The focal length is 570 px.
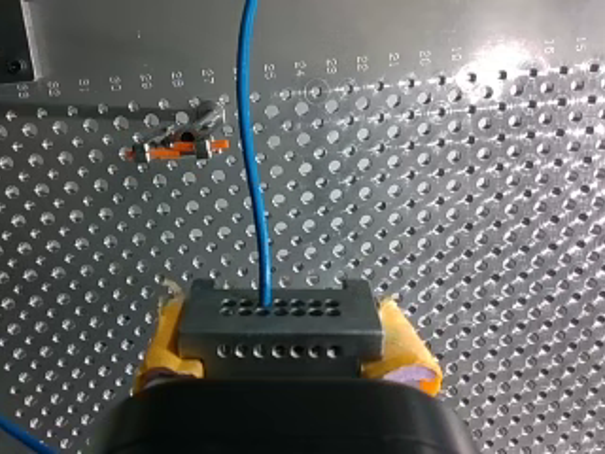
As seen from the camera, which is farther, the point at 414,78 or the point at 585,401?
the point at 585,401

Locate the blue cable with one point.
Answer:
[252, 154]

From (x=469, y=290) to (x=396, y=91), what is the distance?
0.502ft

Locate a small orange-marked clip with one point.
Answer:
[180,144]

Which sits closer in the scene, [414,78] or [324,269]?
[414,78]

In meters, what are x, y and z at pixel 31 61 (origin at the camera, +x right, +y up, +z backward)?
(-0.170, 0.104, -0.352)

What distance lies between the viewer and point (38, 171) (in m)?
0.376

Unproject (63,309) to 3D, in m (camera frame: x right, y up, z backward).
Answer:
(-0.173, -0.060, -0.403)

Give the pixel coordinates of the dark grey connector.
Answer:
(280, 328)

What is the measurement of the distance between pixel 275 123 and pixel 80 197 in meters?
0.142

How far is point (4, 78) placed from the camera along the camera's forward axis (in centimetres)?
35.5

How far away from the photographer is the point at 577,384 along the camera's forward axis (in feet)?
1.474

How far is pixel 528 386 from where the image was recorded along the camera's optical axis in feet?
1.473

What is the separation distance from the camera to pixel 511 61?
380mm

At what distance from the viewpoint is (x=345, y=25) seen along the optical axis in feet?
1.201

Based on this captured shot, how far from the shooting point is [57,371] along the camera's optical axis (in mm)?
416

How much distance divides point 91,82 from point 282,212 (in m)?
0.151

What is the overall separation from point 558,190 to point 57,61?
346 mm

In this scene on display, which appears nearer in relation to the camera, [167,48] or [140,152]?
[140,152]

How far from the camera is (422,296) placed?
422 millimetres
